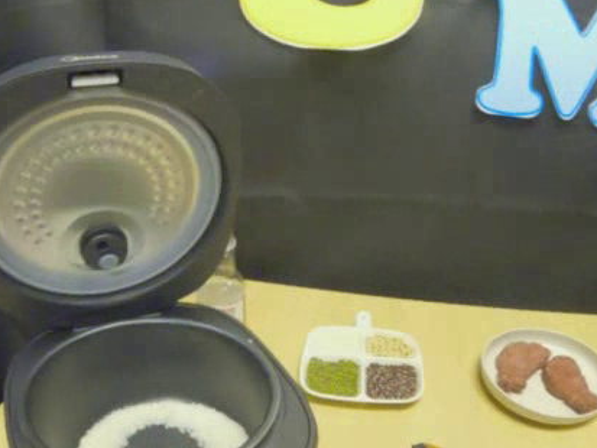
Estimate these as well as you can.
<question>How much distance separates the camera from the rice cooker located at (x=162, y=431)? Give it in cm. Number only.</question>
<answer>41.2</answer>
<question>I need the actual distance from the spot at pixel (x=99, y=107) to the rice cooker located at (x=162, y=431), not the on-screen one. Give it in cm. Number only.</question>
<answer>35.1</answer>
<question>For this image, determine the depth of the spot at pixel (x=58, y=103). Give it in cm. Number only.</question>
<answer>28.6</answer>
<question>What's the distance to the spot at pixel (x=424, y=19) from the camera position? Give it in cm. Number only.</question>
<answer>65.7</answer>
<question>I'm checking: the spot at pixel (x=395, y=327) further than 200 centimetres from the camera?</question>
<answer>nope</answer>
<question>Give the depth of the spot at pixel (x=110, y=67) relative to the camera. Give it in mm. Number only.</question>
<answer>287</answer>
